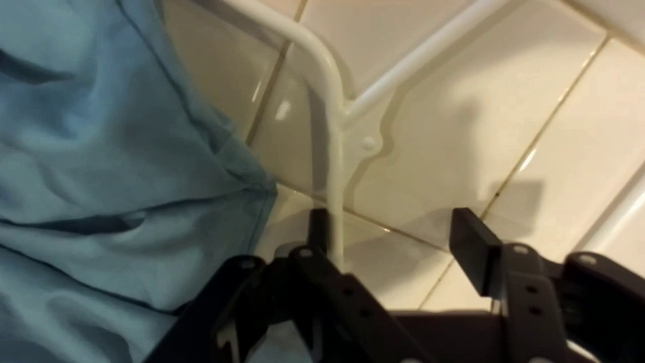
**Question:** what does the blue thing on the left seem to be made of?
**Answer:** it looks like fabric.

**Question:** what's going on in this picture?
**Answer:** a black gripper is around a white rod in front of pale tiles, with some blue fabric off to the left.

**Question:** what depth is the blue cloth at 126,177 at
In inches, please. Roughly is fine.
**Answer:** 5

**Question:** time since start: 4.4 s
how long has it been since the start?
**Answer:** it's been 4.4 s.

